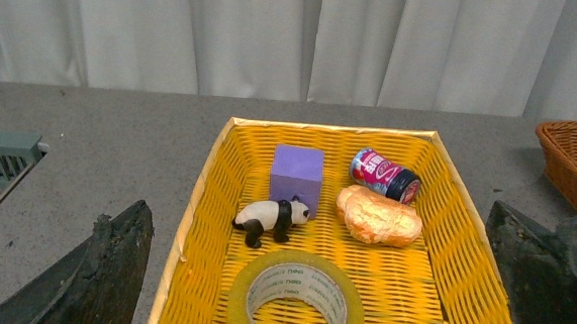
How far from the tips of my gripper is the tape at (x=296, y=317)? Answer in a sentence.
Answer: I'd put it at 0.314 m.
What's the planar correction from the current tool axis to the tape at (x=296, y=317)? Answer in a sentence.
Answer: Move the gripper 0.007 m right and 0.267 m down.
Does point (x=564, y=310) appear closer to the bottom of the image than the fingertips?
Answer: Yes.
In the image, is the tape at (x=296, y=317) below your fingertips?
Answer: Yes.
